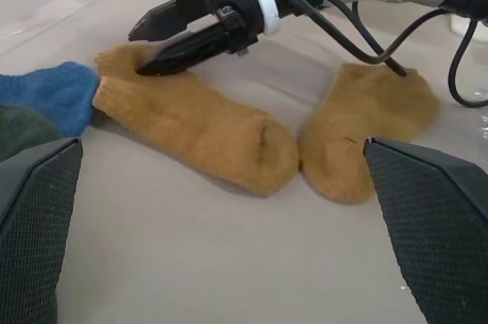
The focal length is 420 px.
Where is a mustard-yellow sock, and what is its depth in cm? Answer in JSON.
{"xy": [228, 140], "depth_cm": 27.0}
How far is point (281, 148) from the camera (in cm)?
26.9
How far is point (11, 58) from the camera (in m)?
0.33
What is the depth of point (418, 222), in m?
0.08
